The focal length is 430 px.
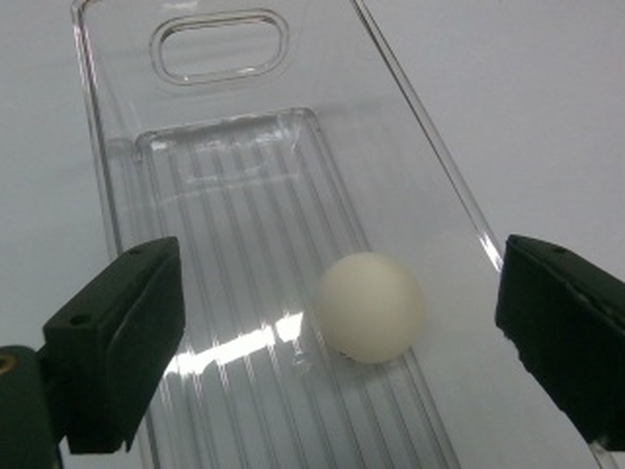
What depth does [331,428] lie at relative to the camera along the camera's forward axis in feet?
0.530

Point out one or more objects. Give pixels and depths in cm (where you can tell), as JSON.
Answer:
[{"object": "clear plastic bin", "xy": [208, 176]}, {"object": "white ball", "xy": [368, 305], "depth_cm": 14.4}]

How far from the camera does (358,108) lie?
0.755 ft

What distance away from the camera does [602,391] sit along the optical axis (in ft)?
0.231

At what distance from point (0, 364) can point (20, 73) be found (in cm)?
20.6

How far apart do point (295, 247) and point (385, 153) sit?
0.072 meters

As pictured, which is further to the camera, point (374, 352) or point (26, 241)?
point (26, 241)

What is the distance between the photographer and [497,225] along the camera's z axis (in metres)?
0.212

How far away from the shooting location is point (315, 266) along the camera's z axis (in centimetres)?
18.9

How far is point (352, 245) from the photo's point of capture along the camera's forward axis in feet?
0.642

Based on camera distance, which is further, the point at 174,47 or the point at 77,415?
the point at 174,47

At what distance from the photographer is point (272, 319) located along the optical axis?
0.579ft

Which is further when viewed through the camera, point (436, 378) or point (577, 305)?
point (436, 378)

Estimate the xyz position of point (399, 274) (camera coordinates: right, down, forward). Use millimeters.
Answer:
(30, 14, 148)

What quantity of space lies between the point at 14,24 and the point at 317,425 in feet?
0.831

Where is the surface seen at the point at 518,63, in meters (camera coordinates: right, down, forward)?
(0.126, -0.105, 0.263)

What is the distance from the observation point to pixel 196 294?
0.177 metres

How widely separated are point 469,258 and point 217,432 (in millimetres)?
133
